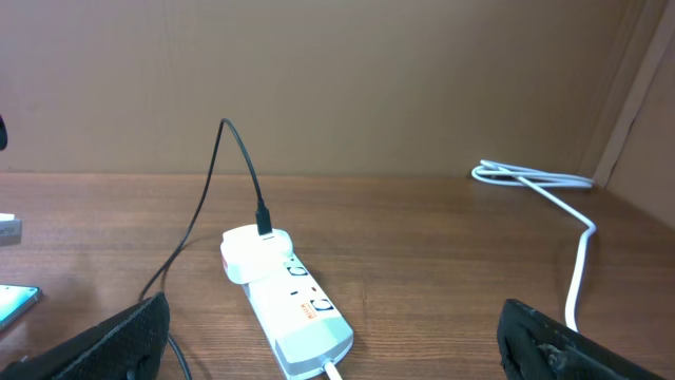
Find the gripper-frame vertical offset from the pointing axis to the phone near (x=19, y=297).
down: 16.0 cm
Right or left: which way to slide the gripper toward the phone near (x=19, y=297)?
left
